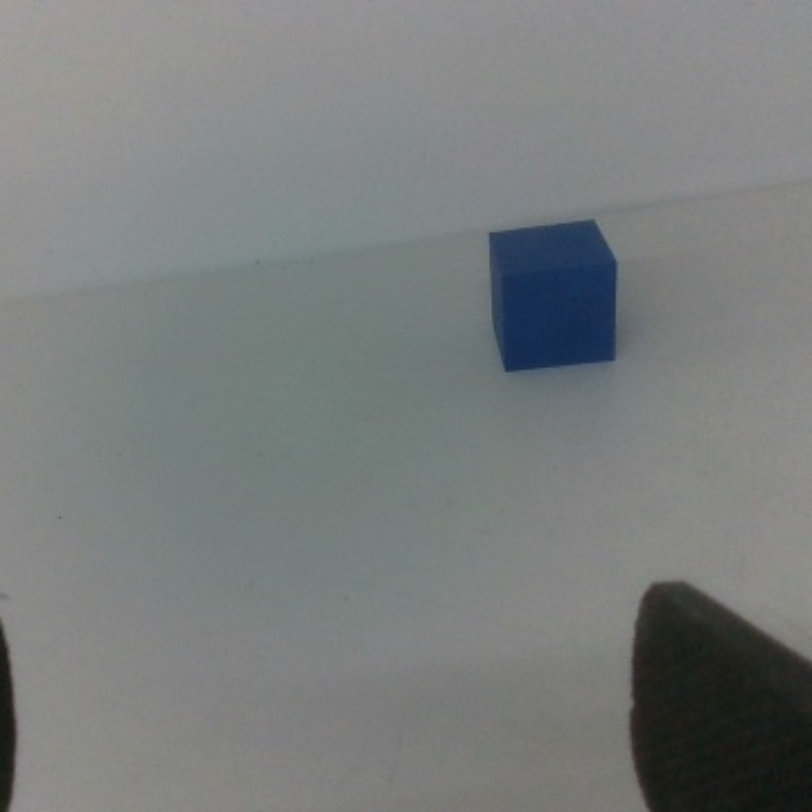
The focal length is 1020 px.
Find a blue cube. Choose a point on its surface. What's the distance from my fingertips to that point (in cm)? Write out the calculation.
Where the fingertips would meet: pixel (321, 672), depth ≈ 11.9 cm
Blue cube: pixel (551, 260), depth ≈ 44.6 cm
Ahead = object depth − fingertip depth = 44.6 − 11.9 = 32.7 cm
Right of the fingertips ≈ 11.1 cm
Down from the fingertips ≈ -9.5 cm
Distance = √(ahead² + right² + down²) = √(32.7² + 11.1² + (-9.5)²) = 35.8 cm
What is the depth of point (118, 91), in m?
0.572
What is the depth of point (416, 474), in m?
0.424
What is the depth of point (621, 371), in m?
0.464
